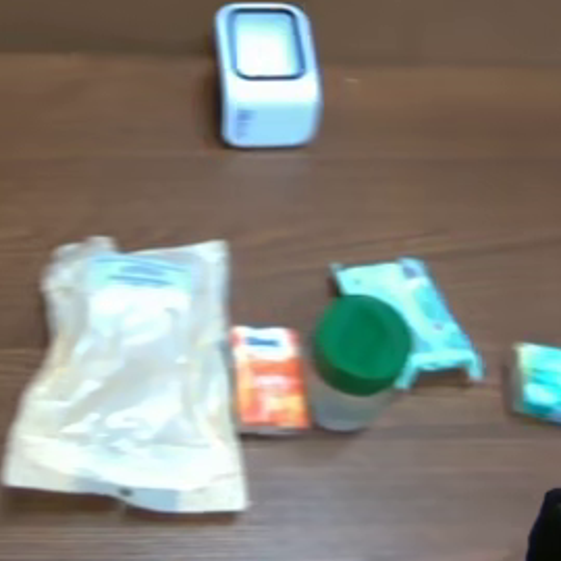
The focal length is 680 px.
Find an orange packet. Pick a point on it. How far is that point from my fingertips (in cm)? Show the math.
Where the fingertips would meet: pixel (199, 517), depth ≈ 9.5 cm
Orange packet: pixel (266, 348), depth ≈ 49.5 cm
Forward = object depth - fingertip depth = 49.5 - 9.5 = 40.0 cm
Right of the fingertips ≈ 4.6 cm
Down from the fingertips ≈ 1.7 cm
Straight-line distance = √(forward² + right² + down²) = √(40.0² + 4.6² + 1.7²) = 40.3 cm
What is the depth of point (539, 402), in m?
0.49
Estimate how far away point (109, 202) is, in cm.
61.3
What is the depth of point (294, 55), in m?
0.65
